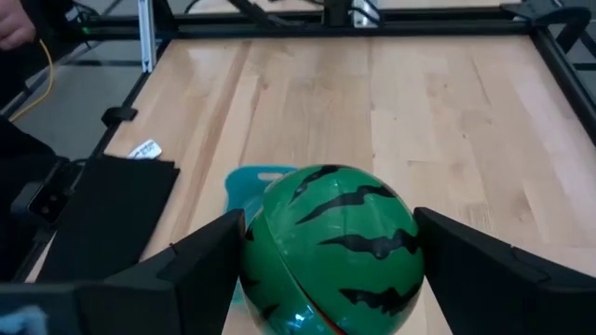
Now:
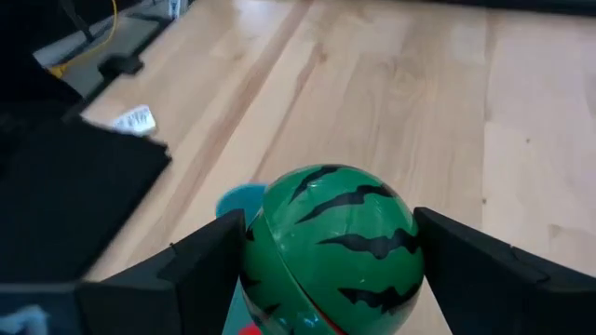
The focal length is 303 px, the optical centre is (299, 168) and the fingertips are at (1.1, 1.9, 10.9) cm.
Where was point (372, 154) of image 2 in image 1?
[306, 143]
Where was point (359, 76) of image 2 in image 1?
[291, 95]
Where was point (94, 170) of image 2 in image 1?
[130, 186]
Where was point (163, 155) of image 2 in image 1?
[173, 169]
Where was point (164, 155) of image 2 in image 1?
[173, 168]
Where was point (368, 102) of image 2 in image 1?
[299, 111]
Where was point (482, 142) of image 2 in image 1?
[370, 123]
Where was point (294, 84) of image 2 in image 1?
[249, 107]
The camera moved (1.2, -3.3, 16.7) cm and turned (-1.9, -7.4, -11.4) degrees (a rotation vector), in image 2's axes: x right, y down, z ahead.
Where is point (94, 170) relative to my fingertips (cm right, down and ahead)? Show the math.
In image 1: (130, 186)
Lens distortion: small
Without the rotation = (130, 186) rotated by (1.9, 7.4, 11.4) degrees = (179, 147)
Parallax in x = 179 − 94 = 85 px
Pixels from centre = 179 − 299 = -120 px
Depth = (focal length × move right − pixels from centre × move ahead) / parallax = (303 × 1.2 − (-120) × 16.7) / 85 = (363.6 − (-2004)) / 85 = 2367.6 / 85 = 27.9 cm
Right of the camera ≈ -19.1 cm
Down from the camera ≈ 0.2 cm
From the fingertips = (right, down, depth) − fingertips = (-19.1, 0.2, 27.9) − (1.1, 1.9, 10.9) = (-20.2, -1.7, 17.0) cm
Would closing now pinch that exact spot? no
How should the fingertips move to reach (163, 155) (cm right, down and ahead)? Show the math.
In image 1: (173, 169)
Lens distortion: small
Without the rotation = (173, 169) rotated by (1.9, 7.4, 11.4) degrees = (220, 139)
Parallax in x = 220 − 163 = 57 px
Pixels from centre = 220 − 299 = -79 px
Depth = (focal length × move right − pixels from centre × move ahead) / parallax = (303 × 1.2 − (-79) × 16.7) / 57 = (363.6 − (-1319.3)) / 57 = 1682.9 / 57 = 29.5 cm
Right of the camera = (x − centre x) × depth / focal length = (163 − 299) × 29.5 / 303 = -13.2 cm
Down from the camera = (y − centre y) × depth / focal length = (155 − 168) × 29.5 / 303 = -1.3 cm
From the fingertips = (right, down, depth) − fingertips = (-13.2, -1.3, 29.5) − (1.1, 1.9, 10.9) = (-14.3, -3.2, 18.6) cm
Would closing now pinch that exact spot? no
